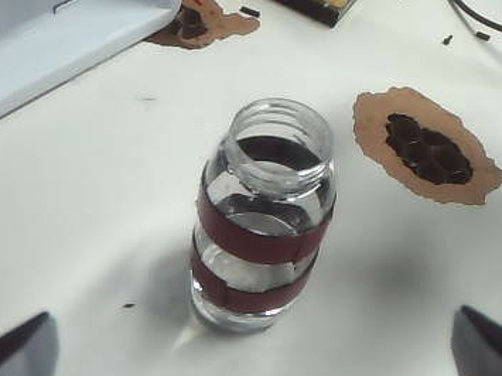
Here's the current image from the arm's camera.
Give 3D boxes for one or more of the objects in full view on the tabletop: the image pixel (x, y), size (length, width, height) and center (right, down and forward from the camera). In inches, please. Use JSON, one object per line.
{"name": "clear glass jar", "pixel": [266, 198], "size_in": [2.2, 1.9, 5.0], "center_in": [0.0, 0.9, 12.0]}

